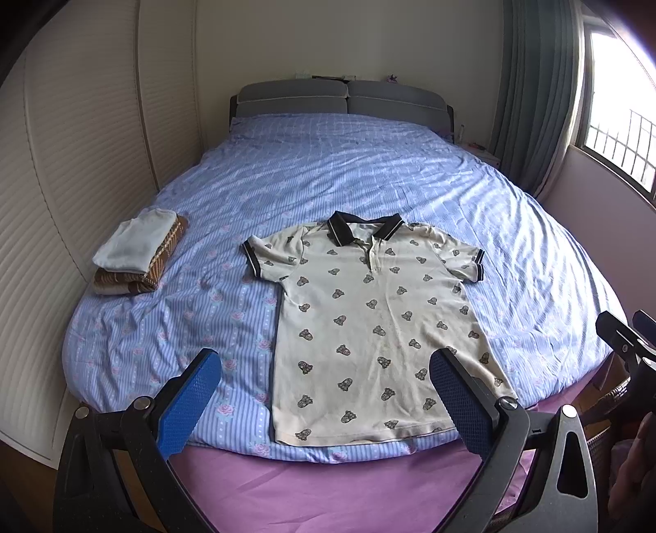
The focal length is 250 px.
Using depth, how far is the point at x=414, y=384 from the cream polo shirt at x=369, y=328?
0.119 m.
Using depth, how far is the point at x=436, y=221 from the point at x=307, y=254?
0.366 m.
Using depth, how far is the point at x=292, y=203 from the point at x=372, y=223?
0.222 m.
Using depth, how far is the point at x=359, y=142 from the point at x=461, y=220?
0.801 m.
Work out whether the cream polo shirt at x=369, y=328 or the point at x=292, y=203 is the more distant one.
The point at x=292, y=203.
